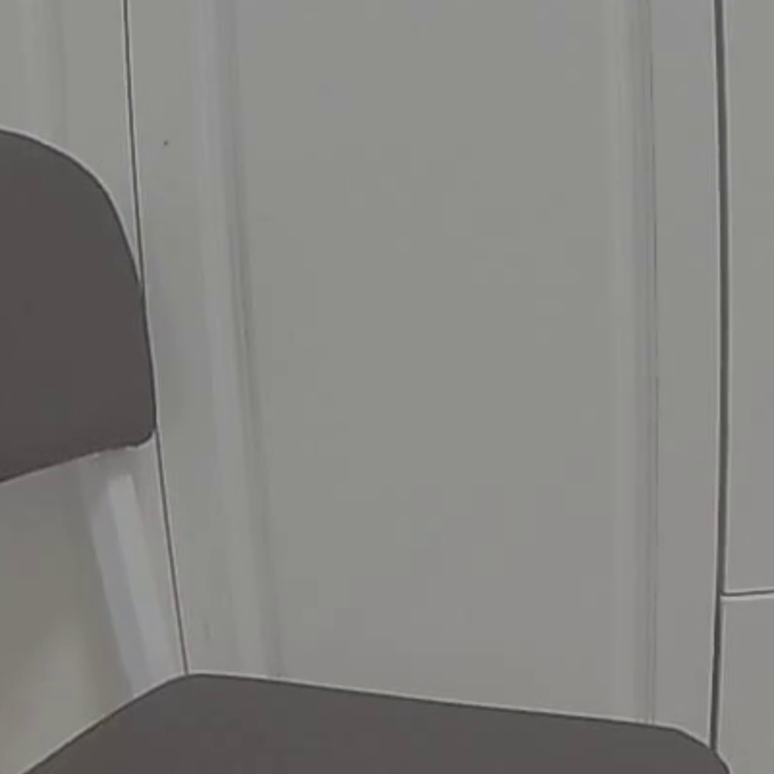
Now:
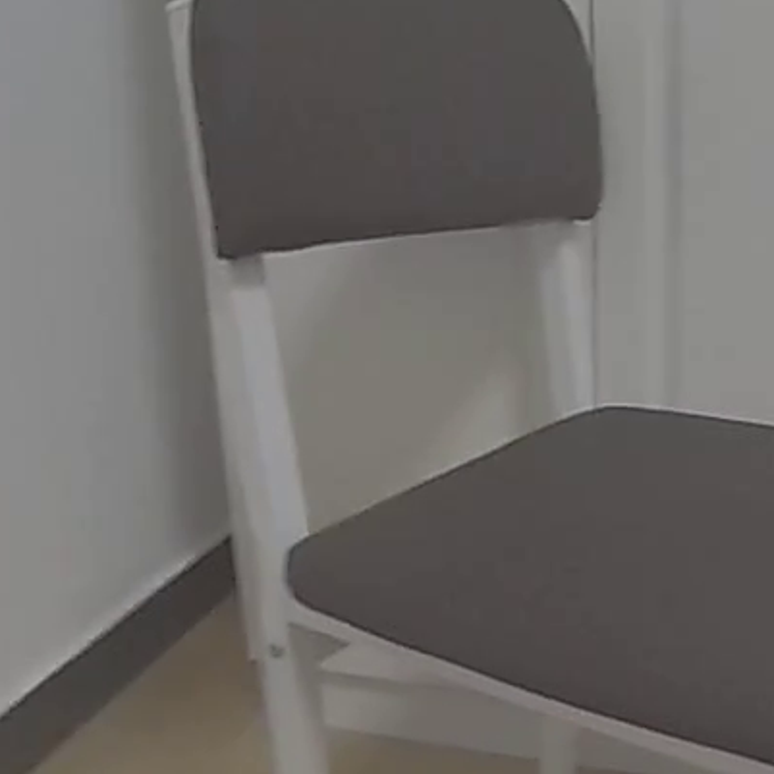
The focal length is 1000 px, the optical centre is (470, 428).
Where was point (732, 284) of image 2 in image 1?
[333, 505]
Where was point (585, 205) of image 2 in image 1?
[134, 431]
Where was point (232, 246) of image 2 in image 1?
out of view
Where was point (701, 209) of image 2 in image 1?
[287, 418]
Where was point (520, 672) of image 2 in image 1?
out of view
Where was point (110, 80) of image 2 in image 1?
out of view
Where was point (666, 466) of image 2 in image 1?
out of view
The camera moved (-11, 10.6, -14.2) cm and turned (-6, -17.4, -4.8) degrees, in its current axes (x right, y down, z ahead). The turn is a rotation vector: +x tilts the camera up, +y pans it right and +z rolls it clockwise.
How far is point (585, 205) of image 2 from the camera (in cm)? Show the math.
Same point in image 1: (134, 431)
Lens distortion: too large to triangulate
Estimated depth ≈ 79.6 cm
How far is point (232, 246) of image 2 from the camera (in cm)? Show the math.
Same point in image 1: out of view, so can't triangulate
Estimated depth ≈ 54.2 cm
